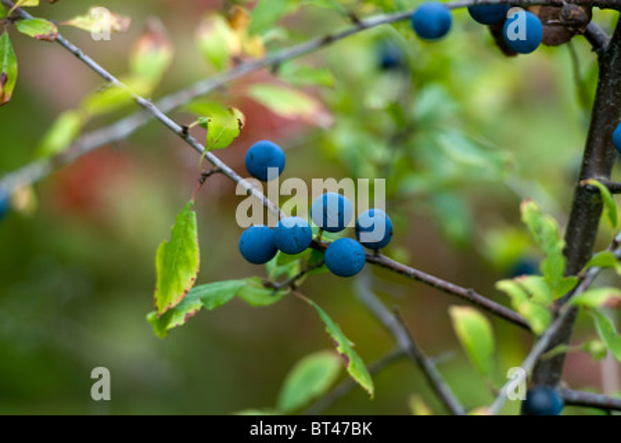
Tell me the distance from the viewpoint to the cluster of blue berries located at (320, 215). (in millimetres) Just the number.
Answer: 291
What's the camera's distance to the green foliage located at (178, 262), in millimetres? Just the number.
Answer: 305
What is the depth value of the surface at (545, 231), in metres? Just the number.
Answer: 0.329
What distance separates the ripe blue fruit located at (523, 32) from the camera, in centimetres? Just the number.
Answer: 30.1
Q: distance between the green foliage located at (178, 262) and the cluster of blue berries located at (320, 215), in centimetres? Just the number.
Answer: 4.6
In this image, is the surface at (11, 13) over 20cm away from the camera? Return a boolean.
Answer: True
